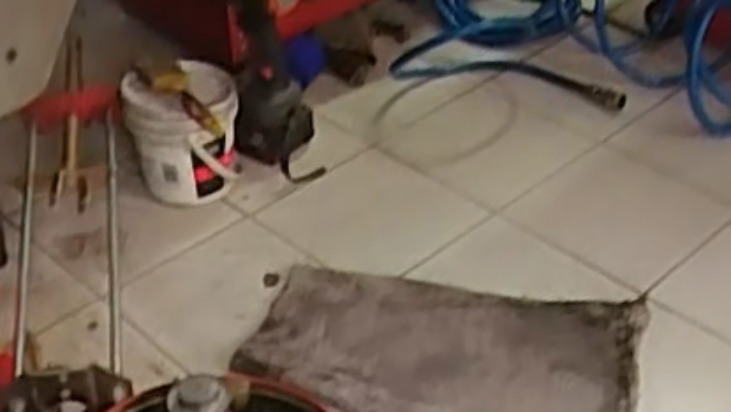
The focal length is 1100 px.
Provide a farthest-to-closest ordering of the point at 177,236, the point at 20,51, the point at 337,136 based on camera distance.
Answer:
1. the point at 337,136
2. the point at 177,236
3. the point at 20,51

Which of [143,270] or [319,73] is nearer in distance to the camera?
[143,270]

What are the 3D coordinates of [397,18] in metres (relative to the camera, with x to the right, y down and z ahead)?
(0.049, -0.293, 1.722)

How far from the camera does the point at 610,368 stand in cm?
104.4

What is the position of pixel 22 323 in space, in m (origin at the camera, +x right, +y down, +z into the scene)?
(-0.341, 0.116, 1.100)

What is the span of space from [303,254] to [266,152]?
17.2 cm

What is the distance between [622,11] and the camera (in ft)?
5.520

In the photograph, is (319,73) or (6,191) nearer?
(6,191)

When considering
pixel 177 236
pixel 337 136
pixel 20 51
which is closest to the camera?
pixel 20 51

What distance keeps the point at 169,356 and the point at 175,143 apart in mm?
245

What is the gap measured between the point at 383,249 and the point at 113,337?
11.78 inches

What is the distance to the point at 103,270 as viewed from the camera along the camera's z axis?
1189mm

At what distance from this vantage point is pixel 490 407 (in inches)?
40.25

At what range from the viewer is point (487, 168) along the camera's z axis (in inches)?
52.75

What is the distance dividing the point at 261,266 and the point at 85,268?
7.61 inches

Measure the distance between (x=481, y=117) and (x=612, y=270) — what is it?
1.067 feet

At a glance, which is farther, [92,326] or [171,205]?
[171,205]

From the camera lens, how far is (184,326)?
112.0 cm

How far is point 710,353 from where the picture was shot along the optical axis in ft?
3.544

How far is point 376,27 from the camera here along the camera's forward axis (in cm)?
167.6

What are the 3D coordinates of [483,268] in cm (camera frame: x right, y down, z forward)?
(12.7, 6.8, 119.3)

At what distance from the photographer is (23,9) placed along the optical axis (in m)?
1.063

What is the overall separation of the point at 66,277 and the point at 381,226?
346 mm
